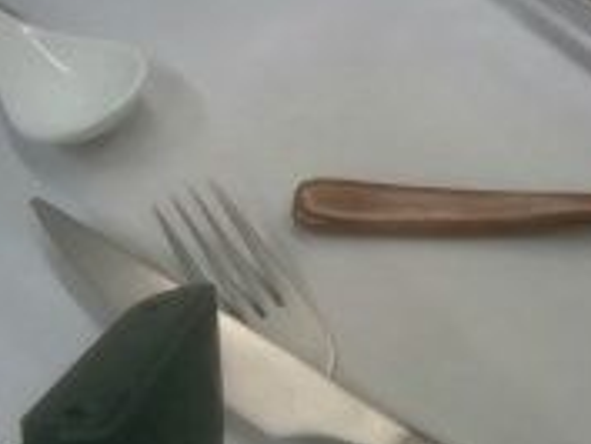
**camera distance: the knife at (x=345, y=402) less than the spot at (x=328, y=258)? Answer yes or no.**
Yes

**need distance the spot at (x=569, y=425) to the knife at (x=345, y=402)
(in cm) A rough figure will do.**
6 cm

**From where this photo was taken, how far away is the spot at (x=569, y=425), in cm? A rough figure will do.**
17 cm

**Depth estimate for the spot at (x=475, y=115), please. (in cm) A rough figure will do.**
23 cm

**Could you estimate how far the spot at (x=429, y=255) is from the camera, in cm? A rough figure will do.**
20 cm

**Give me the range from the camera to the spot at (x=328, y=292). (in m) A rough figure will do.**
0.20 m

